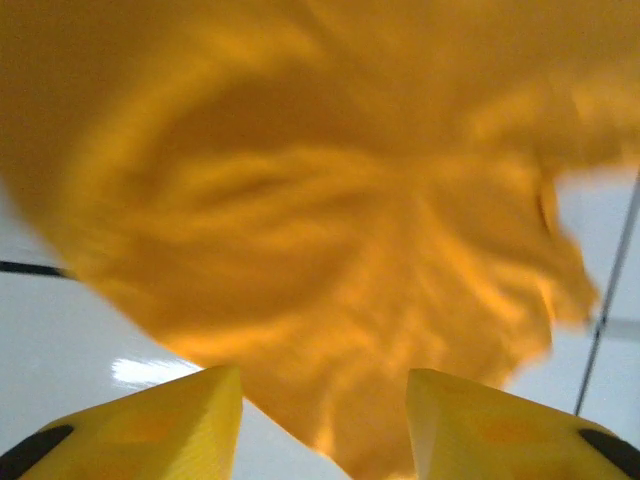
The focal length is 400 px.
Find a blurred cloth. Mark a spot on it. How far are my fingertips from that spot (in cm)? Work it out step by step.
Where the fingertips would meet: at (324, 386), depth: about 9.4 cm
Blurred cloth: at (330, 230), depth: about 15.7 cm
Ahead = object depth - fingertip depth = 15.7 - 9.4 = 6.3 cm
Right of the fingertips: about 0.3 cm
Down from the fingertips: about -3.9 cm
Distance = sqrt(ahead^2 + right^2 + down^2) = sqrt(6.3^2 + 0.3^2 + (-3.9)^2) = 7.4 cm
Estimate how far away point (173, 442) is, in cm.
6.0
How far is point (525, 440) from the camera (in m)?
0.07
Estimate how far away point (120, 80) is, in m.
0.13
